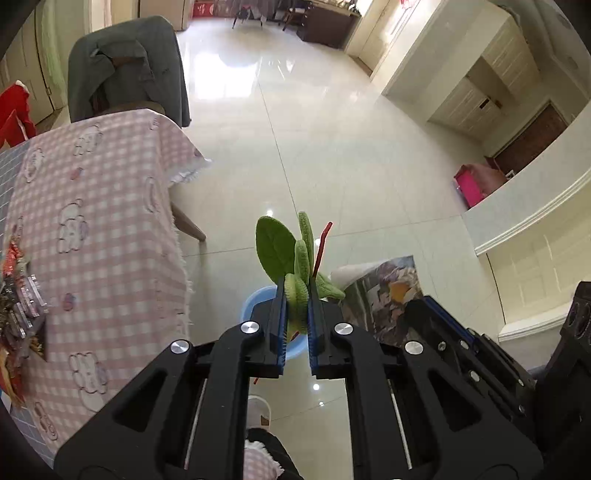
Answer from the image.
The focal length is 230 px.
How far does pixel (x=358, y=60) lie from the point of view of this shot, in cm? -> 271.3 cm
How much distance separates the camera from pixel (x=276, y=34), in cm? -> 245.7 cm
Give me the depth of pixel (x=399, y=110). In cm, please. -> 219.4 cm
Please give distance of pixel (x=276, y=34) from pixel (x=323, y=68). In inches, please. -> 49.5 in
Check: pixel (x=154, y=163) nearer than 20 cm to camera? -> no
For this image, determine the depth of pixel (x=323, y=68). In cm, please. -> 213.8 cm
